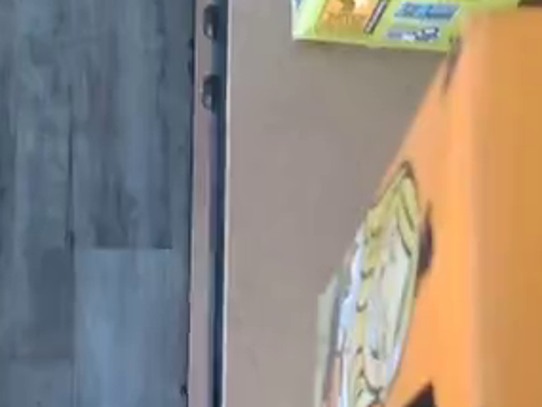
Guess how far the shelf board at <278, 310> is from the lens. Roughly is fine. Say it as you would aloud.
Twenty-seven centimetres

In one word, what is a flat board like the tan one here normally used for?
Storage

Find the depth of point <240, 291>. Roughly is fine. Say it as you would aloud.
Twenty-seven centimetres

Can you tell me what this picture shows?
A tan surface beside a grey wood-look floor, with a blurry orange box up close and a yellow-green package at the top.

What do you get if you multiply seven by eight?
Seven times eight is 56.

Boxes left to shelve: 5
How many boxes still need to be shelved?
There are 5 boxes left to shelve.

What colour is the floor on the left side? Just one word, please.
Grey

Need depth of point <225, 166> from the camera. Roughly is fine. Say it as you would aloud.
Twenty-eight centimetres

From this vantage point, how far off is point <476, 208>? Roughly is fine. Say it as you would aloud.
Twelve centimetres

